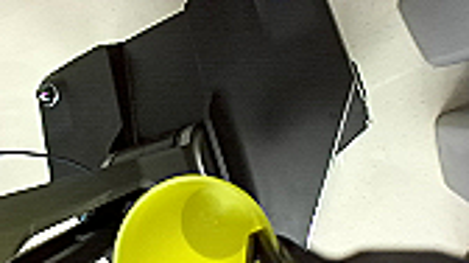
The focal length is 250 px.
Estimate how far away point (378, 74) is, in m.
0.63
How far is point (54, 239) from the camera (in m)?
0.27
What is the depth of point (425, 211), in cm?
63.4
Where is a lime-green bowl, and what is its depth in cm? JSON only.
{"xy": [191, 225], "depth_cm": 17.7}
